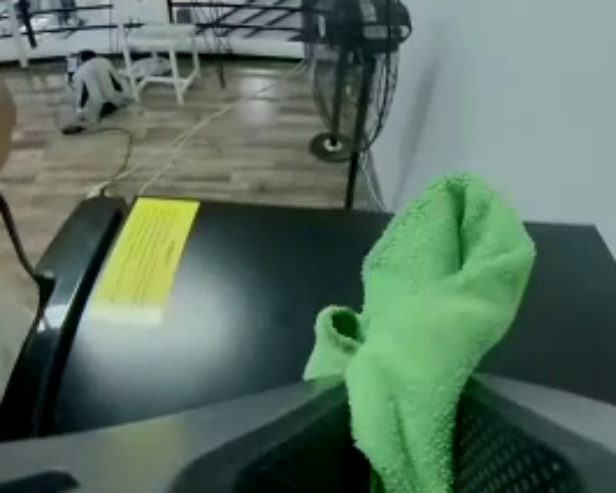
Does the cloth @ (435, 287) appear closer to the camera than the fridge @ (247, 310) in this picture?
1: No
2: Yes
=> 2
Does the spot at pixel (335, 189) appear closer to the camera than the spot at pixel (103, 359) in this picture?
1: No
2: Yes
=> 1
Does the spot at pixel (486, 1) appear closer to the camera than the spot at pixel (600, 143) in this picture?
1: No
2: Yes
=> 1
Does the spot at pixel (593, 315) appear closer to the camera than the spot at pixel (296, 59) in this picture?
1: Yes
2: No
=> 1
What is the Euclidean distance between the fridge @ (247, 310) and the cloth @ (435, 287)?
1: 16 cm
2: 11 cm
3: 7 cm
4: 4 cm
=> 2
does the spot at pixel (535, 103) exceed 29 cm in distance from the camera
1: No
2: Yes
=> 2
